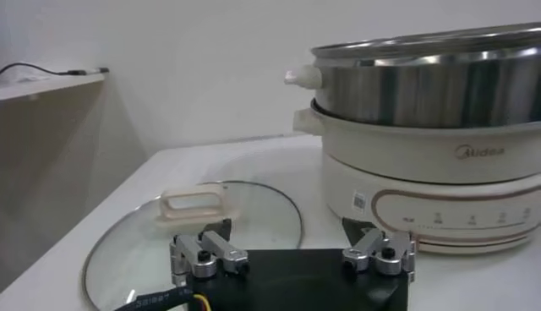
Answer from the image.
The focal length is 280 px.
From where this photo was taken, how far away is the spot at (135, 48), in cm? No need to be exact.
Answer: 67 cm
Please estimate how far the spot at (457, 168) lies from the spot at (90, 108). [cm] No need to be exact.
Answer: 81 cm
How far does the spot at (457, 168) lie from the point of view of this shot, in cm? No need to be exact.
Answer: 25 cm
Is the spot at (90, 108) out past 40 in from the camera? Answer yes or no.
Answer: No
